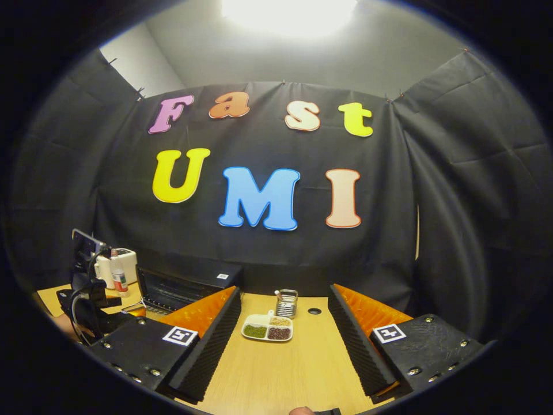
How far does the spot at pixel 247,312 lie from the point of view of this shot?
21.9 in
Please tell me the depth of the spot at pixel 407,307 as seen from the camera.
24.3 in
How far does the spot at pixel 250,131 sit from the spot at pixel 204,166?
11.6 in
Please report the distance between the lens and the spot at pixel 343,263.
28.8 in
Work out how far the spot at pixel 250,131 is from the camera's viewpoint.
32.6 in
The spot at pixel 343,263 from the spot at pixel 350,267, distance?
1.6 in
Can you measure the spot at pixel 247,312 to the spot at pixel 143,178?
36.1 in
